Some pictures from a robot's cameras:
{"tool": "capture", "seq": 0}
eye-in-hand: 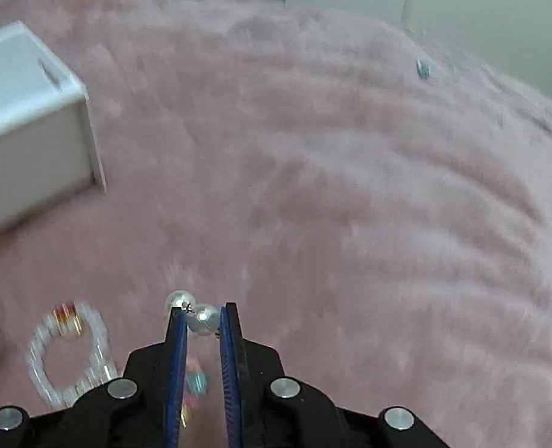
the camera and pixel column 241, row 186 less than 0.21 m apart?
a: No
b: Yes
a
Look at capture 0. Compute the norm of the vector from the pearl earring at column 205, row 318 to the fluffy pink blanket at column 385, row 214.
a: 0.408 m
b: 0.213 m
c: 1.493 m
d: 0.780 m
b
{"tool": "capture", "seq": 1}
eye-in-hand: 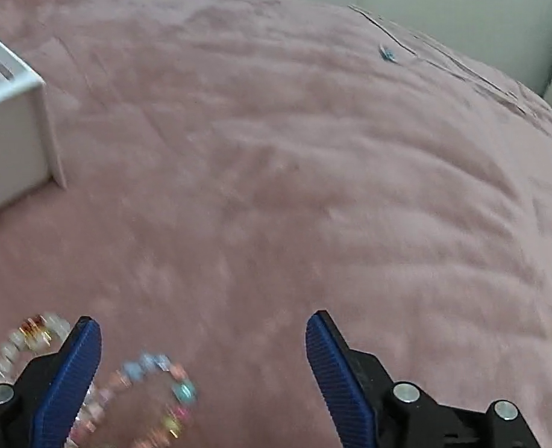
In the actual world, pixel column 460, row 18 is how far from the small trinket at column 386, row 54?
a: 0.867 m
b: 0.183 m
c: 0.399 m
a
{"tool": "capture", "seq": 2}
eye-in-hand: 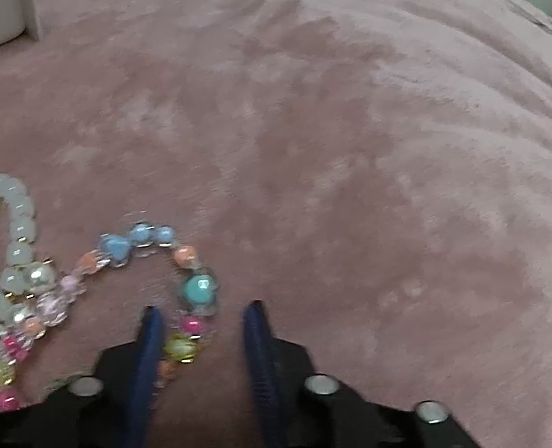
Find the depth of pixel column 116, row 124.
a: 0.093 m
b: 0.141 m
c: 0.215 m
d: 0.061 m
b
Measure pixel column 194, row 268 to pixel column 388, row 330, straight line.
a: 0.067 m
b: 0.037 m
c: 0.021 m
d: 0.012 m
a
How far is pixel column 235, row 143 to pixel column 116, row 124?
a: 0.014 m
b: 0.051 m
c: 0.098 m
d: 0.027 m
b
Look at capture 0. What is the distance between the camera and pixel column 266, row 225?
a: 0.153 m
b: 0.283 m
b
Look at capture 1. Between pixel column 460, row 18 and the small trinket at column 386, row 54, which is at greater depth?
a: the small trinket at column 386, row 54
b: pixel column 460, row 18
b
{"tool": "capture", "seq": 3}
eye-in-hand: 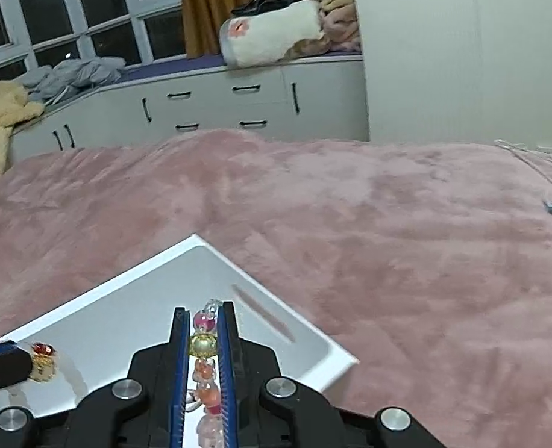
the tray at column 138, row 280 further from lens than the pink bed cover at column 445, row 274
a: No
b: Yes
a
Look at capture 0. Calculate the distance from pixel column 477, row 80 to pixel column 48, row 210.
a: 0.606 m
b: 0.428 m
a
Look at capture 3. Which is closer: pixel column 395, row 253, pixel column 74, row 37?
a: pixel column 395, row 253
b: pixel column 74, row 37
a
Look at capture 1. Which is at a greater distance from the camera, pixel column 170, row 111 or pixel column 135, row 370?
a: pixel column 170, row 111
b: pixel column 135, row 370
a
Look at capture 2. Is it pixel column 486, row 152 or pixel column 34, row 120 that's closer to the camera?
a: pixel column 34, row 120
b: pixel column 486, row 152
a
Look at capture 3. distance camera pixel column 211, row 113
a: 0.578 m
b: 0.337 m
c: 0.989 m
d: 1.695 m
d
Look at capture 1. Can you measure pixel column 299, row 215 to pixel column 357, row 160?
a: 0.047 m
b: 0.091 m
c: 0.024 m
b
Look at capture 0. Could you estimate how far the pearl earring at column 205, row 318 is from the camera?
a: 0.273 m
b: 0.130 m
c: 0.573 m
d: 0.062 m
b
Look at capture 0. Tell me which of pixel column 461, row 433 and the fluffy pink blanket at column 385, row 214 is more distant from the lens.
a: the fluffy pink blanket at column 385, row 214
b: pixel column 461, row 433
a
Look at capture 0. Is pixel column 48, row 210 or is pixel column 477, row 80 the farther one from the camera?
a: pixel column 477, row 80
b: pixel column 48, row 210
a
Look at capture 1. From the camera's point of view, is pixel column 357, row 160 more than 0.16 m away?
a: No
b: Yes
b
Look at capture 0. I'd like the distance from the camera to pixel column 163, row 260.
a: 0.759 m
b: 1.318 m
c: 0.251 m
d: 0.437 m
c
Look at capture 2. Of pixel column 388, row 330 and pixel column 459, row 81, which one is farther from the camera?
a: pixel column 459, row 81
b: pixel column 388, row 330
a
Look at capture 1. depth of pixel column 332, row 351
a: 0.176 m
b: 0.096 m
b
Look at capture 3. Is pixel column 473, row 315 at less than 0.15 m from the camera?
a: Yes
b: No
b
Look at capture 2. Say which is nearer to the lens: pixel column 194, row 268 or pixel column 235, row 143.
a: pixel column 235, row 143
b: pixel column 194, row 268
b
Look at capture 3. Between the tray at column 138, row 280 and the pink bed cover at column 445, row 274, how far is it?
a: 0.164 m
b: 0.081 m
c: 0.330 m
c
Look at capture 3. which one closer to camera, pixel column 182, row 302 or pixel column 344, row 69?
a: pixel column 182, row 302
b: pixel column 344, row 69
a
